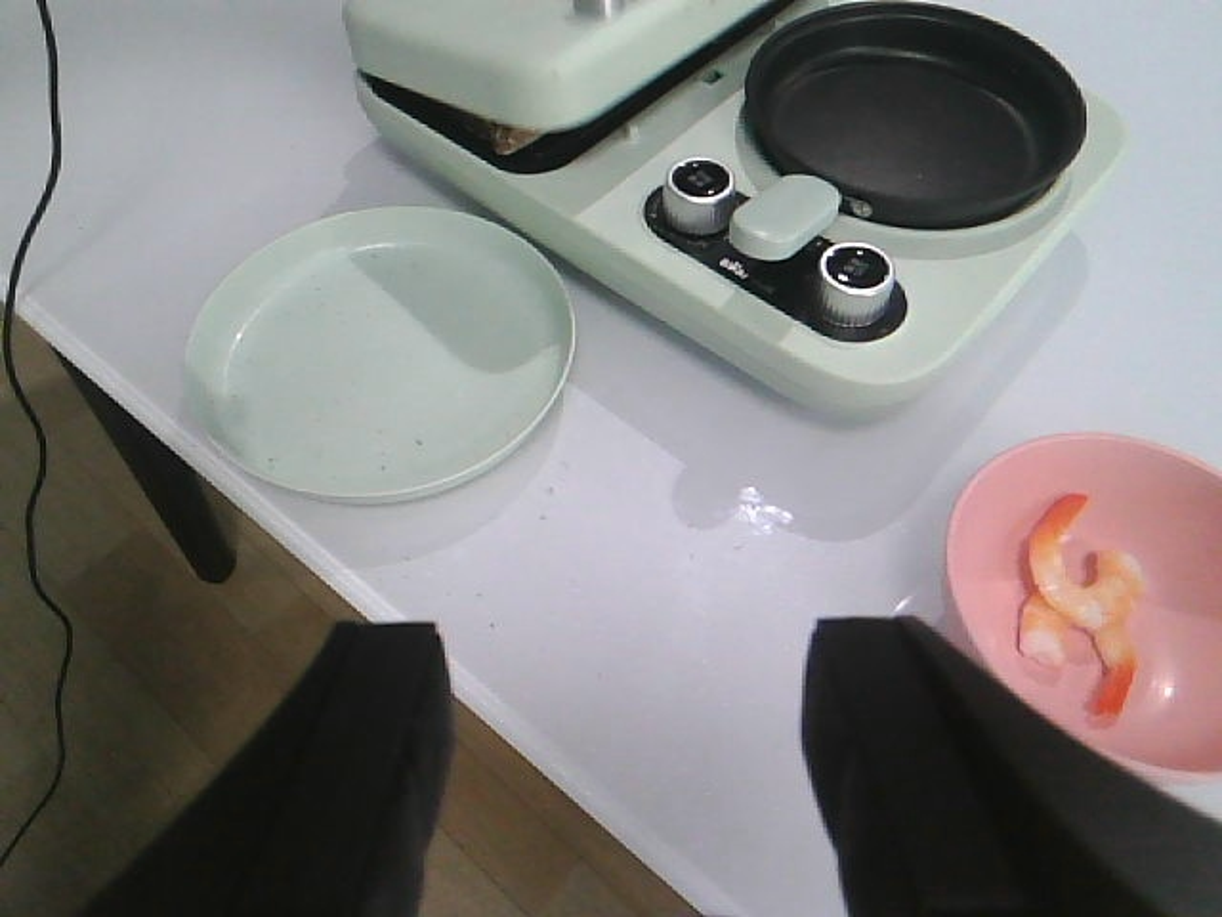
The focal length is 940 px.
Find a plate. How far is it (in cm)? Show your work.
Position in the image: (384, 352)
Edges: (186, 354), (571, 354)
Size in the image = 571 - 186 = 385 px
True size ~ 18.4 cm
Depth = focal length * true size / size in the image = 940 * 18.4 / 385 = 44.9 cm
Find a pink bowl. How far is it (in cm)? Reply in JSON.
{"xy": [1156, 501], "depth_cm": 37.7}
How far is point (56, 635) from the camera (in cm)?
128.9
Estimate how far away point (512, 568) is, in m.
0.407
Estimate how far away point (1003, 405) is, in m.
0.459
